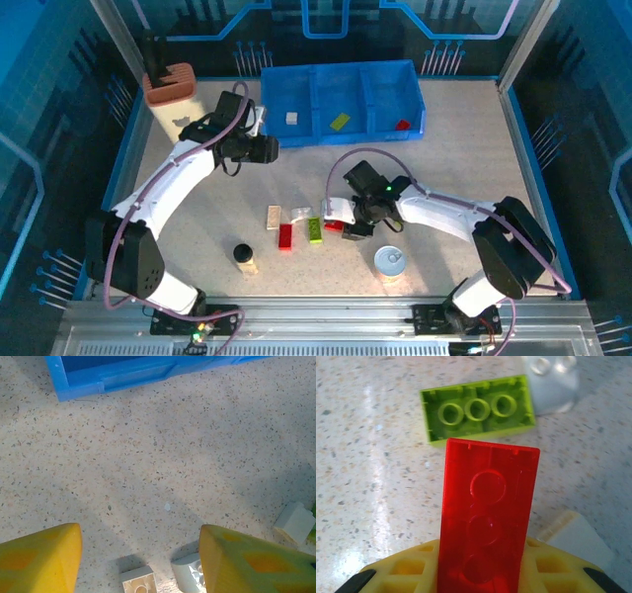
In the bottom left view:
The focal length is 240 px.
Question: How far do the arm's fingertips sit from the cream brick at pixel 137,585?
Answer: Approx. 169 mm

